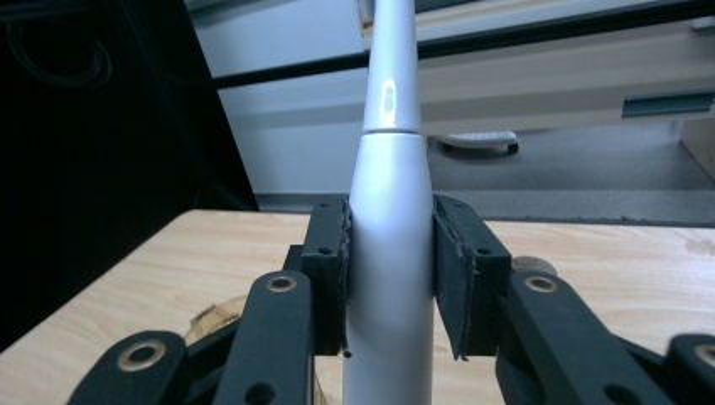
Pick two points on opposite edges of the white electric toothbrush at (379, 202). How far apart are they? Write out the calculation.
Physical size ~ 2.2 cm
Opposite edges: (349, 201), (432, 204)
Size in pixels = sqrt((432 - 349)**2 + (204 - 201)**2) = 83 px
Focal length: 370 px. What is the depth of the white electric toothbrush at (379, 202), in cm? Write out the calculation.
Depth = focal length * physical size / size in pixels = 370 * 2.2 / 83 = 9.8 cm
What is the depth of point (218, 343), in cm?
6.6
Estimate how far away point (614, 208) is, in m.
1.253
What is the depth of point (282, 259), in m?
0.460
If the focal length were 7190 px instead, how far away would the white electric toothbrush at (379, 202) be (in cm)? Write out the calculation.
Depth = focal length * physical size / size in pixels = 7190 * 2.2 / 83 = 190.6 cm
